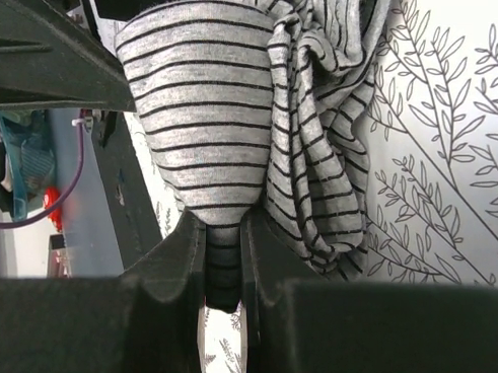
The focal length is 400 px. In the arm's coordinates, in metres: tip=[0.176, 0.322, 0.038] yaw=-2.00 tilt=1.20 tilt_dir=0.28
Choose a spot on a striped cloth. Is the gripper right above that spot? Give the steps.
Striped cloth: at (252, 90)
Spot straight below the gripper: (282, 200)
Gap right in the picture ≈ 0.032 m (measured in the arm's xy plane; from this camera angle, the point appears left of the landing spot)
Gap up in the picture ≈ 0.040 m
Picture right, in the arm's axes = (cos(yaw), sin(yaw)) = (cos(-2.00), sin(-2.00)) = (-0.416, -0.909)
Picture up, in the arm's axes = (-sin(yaw), cos(yaw)) = (0.909, -0.416)
Move = gap right × picture right + gap up × picture up = 0.032 × (-0.416, -0.909) + 0.040 × (0.909, -0.416) = (0.023, -0.046) m
Target = tip + move = (0.176, 0.322) + (0.023, -0.046) = (0.199, 0.276) m
Distance to move = √(0.023² + (-0.046)²) = 0.051 m
Lined up (within 0.02 m)? 0.051 ≥ 0.02, so no
